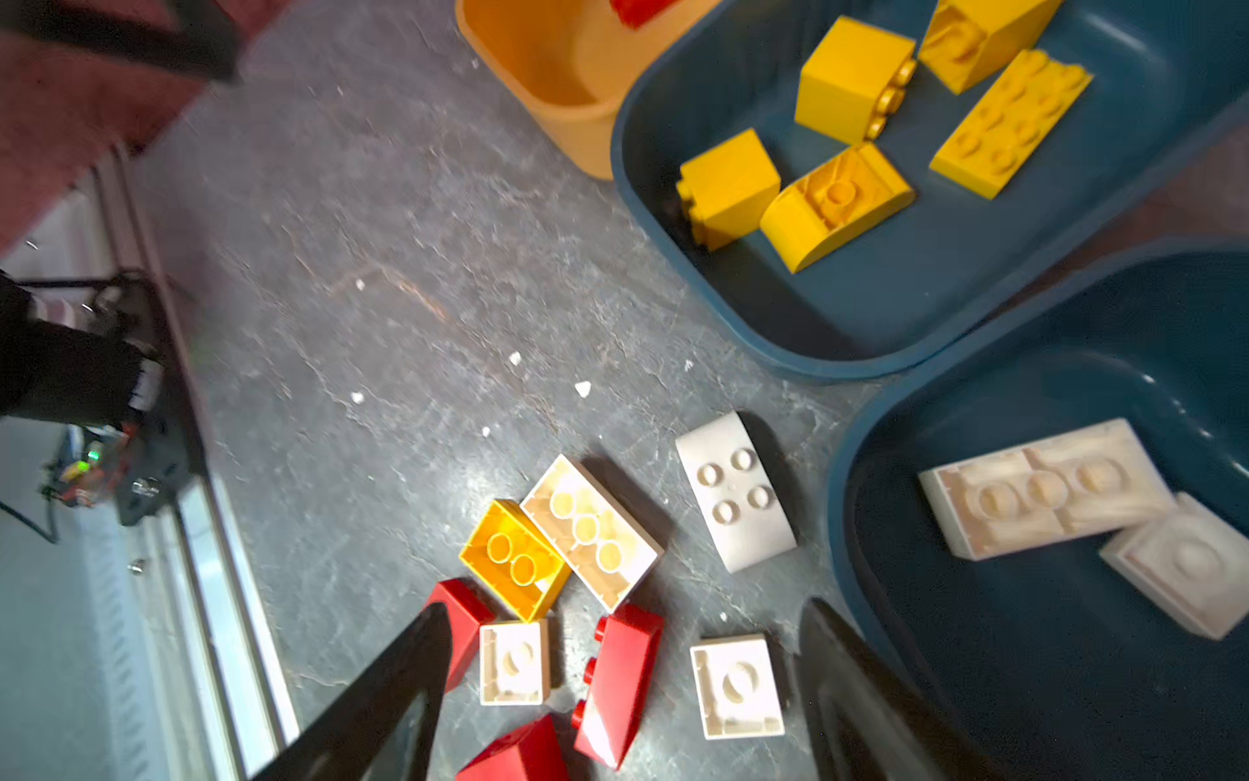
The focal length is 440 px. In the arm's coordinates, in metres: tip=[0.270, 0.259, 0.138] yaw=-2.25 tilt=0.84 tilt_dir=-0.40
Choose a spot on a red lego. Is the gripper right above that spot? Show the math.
Red lego: pixel (618, 673)
Going straight down, the gripper lands at: (688, 579)
Gap right in the image ≈ -0.026 m
Gap up in the image ≈ -0.031 m
Image right, in the arm's axes = (cos(yaw), sin(yaw)) = (cos(-2.25), sin(-2.25)) = (-0.628, -0.778)
Image up, in the arm's axes = (-sin(yaw), cos(yaw)) = (0.778, -0.628)
Move = gap right × image right + gap up × image up = -0.026 × (-0.628, -0.778) + (-0.031) × (0.778, -0.628) = (-0.008, 0.040) m
New position = tip + move = (0.270, 0.259) + (-0.008, 0.040) = (0.262, 0.299) m
Length of the move = √((-0.008)² + 0.040²) = 0.041 m
Lined up (within 0.02 m)? 0.041 ≥ 0.02, so no
